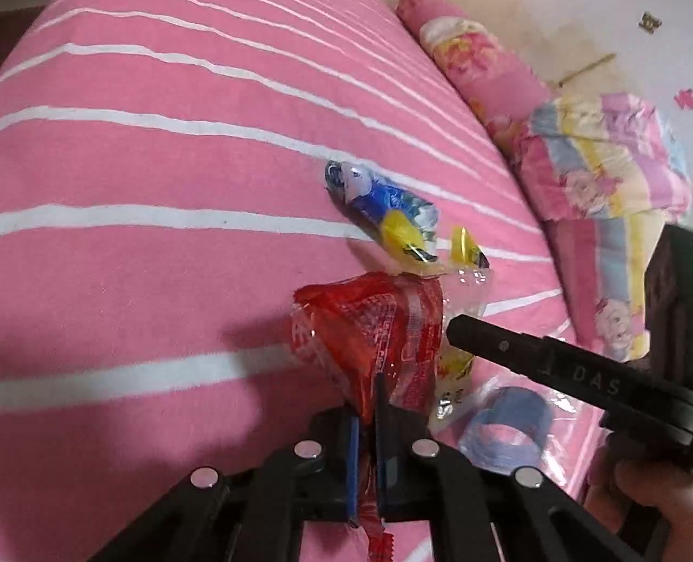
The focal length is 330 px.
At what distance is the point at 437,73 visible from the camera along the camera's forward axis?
66.9 centimetres

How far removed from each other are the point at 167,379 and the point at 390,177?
0.234 m

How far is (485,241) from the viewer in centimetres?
37.3

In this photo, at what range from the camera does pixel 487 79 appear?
2.132 feet

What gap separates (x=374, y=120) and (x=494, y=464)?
31.5 cm

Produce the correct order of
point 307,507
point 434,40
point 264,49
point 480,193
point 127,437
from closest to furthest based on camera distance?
point 307,507
point 127,437
point 264,49
point 480,193
point 434,40

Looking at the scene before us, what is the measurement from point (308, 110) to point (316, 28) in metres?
0.214

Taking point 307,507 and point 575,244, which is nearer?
point 307,507

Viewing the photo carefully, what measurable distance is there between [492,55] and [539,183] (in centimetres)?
38.1

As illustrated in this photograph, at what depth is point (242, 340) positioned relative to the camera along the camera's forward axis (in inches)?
5.32

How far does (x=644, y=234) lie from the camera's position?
457 millimetres

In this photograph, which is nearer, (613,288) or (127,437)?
(127,437)

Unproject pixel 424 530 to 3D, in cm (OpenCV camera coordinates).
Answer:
(4.4, 14.5, 15.0)

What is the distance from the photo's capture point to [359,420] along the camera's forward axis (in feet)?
0.316

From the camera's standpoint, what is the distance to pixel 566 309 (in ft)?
1.915

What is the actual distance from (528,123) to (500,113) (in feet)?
0.304

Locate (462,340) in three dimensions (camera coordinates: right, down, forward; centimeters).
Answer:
(6.2, 3.2, 16.8)

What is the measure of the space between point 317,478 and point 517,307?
36.7 cm

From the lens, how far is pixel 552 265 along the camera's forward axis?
2.004 ft

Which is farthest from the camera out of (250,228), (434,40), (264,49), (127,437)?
(434,40)

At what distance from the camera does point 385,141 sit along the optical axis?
301mm

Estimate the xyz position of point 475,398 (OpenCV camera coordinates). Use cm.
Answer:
(9.5, 8.6, 22.2)

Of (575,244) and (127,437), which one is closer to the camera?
(127,437)
